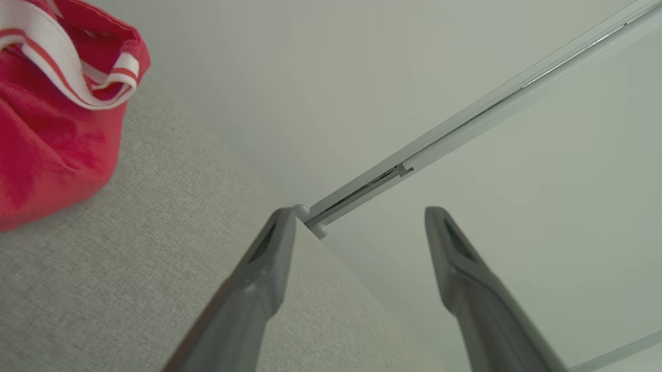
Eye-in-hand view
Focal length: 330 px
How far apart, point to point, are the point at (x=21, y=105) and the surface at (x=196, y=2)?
approximately 0.523 m
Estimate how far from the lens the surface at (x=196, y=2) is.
approximately 0.605 m
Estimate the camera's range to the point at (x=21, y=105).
approximately 0.174 m
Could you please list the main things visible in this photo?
There is a red fabric item with a white and red striped band, a grey textured surface, a pale wall or panel with a metallic strip, and two gripper fingers.
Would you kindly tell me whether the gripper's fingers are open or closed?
The gripper's fingers are open, with a gap between them.
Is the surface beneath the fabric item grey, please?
Yes, the surface beneath the fabric item is grey.
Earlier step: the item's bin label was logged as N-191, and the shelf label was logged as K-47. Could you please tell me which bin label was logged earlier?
N-191
